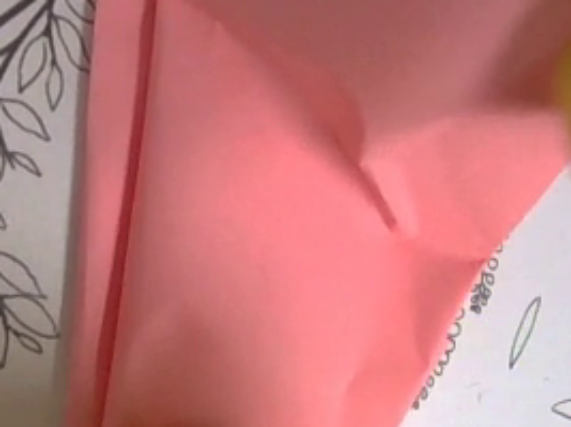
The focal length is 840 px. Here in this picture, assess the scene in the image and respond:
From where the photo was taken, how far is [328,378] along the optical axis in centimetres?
10.2

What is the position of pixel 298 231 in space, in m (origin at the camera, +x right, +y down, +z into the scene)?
(0.001, 0.002, 0.097)

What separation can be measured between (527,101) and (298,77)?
2.7 cm

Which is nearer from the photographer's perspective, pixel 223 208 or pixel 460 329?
pixel 223 208

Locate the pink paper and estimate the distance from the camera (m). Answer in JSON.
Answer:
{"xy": [313, 105], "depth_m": 0.097}

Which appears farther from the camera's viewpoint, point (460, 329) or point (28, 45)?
point (460, 329)

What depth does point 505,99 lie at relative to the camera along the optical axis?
0.099 m

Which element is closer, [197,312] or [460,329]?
[197,312]

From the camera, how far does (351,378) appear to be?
0.343ft

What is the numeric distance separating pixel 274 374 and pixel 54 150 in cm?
3.6

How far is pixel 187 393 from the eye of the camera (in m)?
0.092

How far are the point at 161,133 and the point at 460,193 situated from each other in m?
0.039

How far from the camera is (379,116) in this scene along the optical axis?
0.325 ft

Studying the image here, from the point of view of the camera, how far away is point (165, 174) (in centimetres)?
8.9

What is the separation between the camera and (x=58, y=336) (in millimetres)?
86

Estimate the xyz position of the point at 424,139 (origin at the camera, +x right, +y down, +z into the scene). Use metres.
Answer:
(0.016, -0.009, 0.100)

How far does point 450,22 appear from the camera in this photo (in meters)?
0.097

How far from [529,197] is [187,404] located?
0.056m
